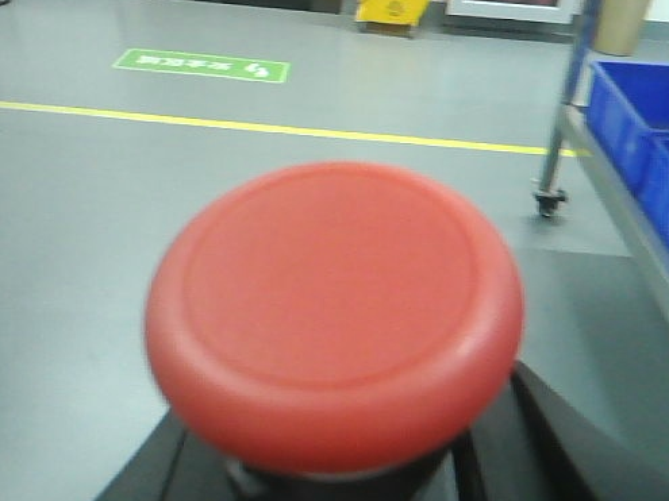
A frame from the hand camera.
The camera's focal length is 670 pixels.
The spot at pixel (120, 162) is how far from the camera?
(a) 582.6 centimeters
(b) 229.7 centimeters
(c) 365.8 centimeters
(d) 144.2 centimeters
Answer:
b
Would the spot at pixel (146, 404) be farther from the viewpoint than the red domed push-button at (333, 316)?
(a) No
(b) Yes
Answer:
b
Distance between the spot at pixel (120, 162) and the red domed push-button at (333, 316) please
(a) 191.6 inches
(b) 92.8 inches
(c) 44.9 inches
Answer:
b
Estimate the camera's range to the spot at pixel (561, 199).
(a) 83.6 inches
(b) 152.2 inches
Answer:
a
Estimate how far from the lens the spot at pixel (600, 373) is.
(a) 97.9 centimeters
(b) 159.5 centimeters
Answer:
b
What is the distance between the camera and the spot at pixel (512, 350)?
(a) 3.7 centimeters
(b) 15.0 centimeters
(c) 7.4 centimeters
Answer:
c
